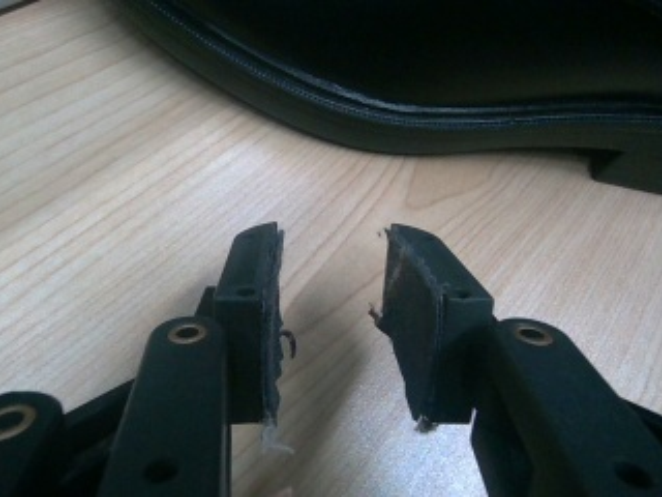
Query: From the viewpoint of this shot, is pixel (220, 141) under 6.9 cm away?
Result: nope
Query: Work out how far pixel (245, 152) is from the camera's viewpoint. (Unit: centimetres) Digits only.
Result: 14.4
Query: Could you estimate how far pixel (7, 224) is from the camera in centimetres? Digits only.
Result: 11.6
